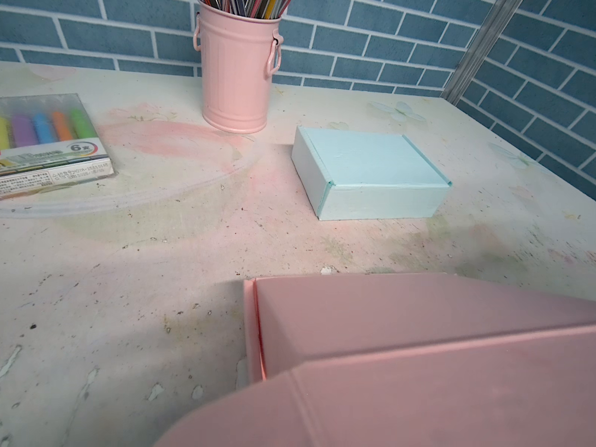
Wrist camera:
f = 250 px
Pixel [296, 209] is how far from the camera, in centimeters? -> Depth: 27.2 centimeters.
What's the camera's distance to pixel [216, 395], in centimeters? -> Somewhere near 14.0 centimeters.
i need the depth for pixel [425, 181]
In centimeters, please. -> 28.7 centimeters, roughly.
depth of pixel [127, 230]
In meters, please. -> Somewhere near 0.203 meters.
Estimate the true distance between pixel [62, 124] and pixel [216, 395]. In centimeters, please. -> Just about 30.1 centimeters.
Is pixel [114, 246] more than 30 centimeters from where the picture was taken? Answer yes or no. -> No.
